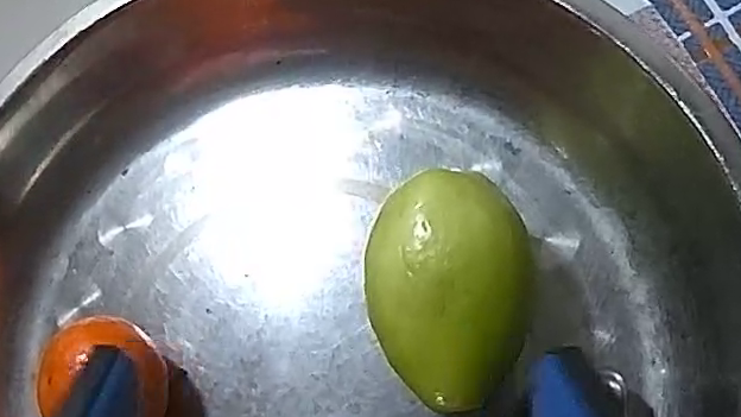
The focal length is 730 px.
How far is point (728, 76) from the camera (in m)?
0.18
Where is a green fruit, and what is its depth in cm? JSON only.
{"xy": [450, 252], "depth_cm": 14.9}
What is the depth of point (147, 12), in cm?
19.8
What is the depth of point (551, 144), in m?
0.18
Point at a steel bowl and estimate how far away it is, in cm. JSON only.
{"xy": [187, 165], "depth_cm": 21.0}
